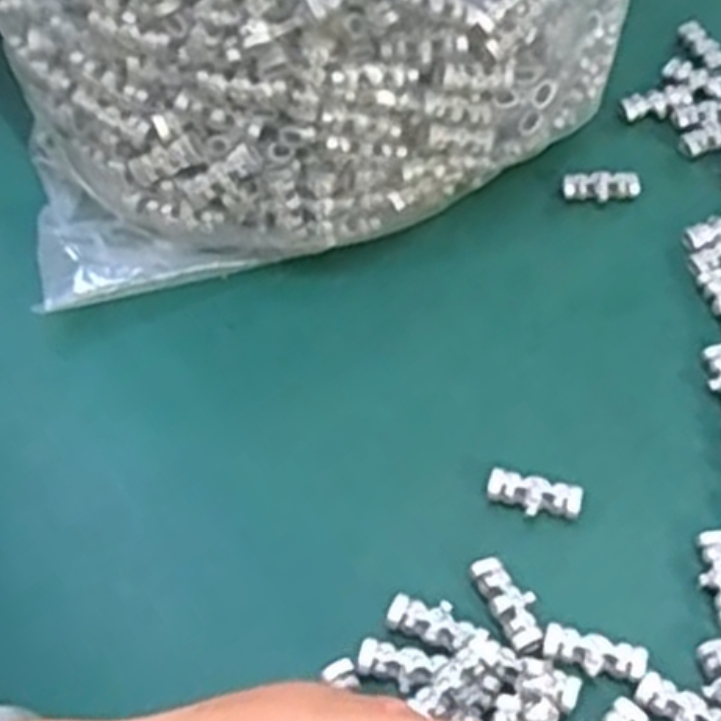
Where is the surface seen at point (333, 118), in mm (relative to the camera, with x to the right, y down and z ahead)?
(-9, -82, 379)

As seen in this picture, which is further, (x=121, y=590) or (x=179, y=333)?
(x=179, y=333)

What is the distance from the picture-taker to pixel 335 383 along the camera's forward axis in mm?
396

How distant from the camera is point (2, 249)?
42.0cm

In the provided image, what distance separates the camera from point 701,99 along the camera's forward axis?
0.463m

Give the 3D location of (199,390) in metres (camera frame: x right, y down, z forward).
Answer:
(-0.055, 0.010, 0.394)

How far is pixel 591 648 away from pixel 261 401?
0.137m

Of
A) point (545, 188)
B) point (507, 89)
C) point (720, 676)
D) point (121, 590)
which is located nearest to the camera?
point (720, 676)

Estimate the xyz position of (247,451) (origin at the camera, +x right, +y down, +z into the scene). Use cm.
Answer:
(-3.7, 3.0, 38.1)

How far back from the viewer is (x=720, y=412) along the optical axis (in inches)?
14.97

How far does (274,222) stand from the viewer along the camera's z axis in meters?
0.405

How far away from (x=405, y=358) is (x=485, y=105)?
9.4 cm

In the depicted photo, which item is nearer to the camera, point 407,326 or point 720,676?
point 720,676

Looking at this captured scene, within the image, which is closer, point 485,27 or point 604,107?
point 485,27

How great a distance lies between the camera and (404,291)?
421 mm

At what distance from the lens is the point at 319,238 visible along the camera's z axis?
1.344 feet

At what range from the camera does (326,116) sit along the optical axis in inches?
14.88

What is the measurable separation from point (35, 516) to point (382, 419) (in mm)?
116

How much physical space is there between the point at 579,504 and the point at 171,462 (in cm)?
13.4

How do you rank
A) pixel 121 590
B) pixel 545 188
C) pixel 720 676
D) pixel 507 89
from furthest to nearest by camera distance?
pixel 545 188 → pixel 507 89 → pixel 121 590 → pixel 720 676

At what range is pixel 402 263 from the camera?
1.404 ft

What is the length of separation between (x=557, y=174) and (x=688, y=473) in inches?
5.46

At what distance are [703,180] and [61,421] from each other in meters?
0.262
